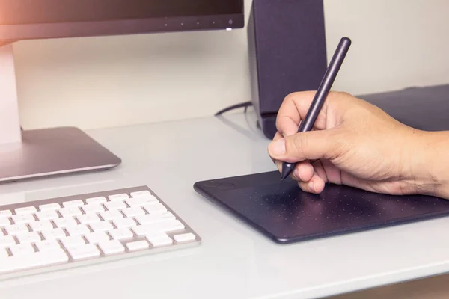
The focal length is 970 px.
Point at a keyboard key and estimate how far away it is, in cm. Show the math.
Pixel: (159, 227)
Edges: (133, 230), (182, 224)
Size in pixels = √((182 - 133)² + (230 - 224)²) = 49 px
Actual size ≈ 3.9 cm
Depth = focal length · actual size / size in pixels = 970 · 3.9 / 49 = 77.2 cm
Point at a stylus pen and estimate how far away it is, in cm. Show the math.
Pixel: (319, 96)
Edges: (282, 179), (346, 37)
Size in pixels = √((346 - 282)² + (179 - 37)²) = 156 px
Actual size ≈ 14.0 cm
Depth = focal length · actual size / size in pixels = 970 · 14.0 / 156 = 87.1 cm
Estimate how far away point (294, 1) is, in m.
1.071
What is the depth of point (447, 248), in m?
0.746
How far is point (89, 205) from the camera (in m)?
0.805
